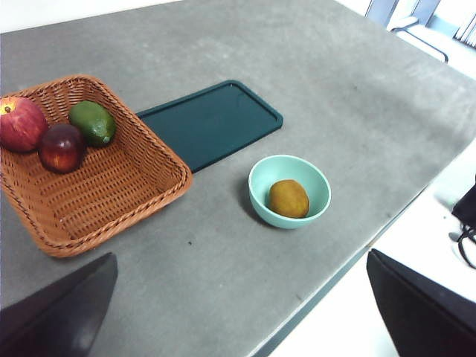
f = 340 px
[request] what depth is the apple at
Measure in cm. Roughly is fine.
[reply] 45
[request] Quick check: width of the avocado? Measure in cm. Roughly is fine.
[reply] 5
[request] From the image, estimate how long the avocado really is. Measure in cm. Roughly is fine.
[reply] 7
